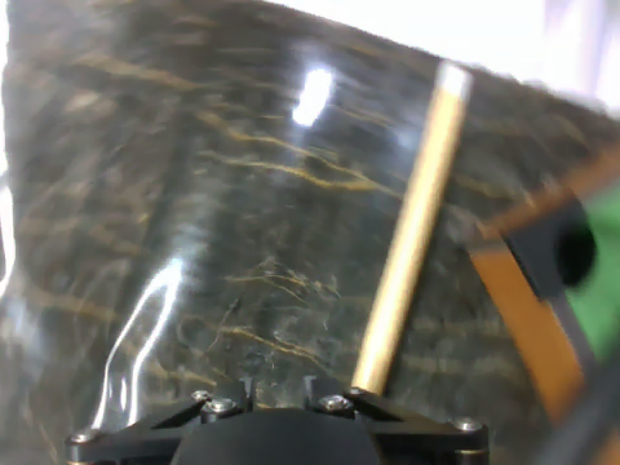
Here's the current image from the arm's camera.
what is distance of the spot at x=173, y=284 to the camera 33.9 cm
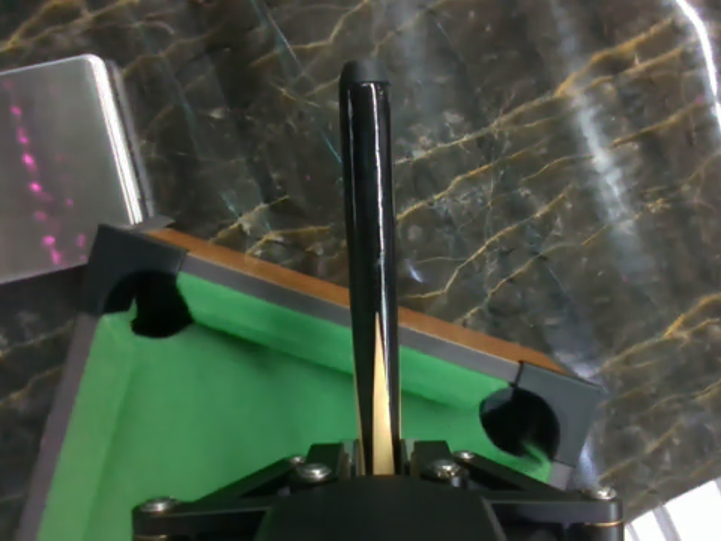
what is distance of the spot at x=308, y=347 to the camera 30.1 cm
